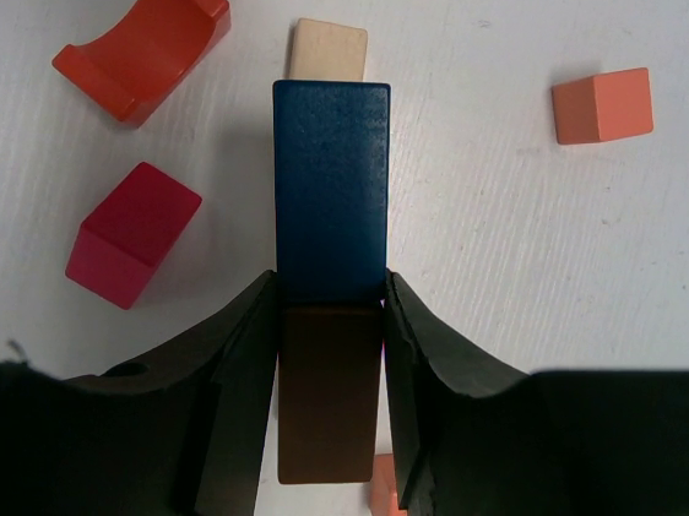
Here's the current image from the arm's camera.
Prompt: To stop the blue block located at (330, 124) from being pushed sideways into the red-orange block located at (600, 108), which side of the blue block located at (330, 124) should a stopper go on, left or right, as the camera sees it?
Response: Right

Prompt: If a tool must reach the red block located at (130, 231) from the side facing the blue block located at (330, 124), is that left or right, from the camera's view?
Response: Right

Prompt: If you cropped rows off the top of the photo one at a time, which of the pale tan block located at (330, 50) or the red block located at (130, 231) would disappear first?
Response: The pale tan block

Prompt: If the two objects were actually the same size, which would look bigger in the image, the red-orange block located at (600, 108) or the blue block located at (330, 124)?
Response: The blue block

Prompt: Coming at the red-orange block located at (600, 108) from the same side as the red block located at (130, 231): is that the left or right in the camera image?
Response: Left

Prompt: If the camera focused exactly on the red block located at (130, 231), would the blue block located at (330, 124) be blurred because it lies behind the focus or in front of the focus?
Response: In front of the focus

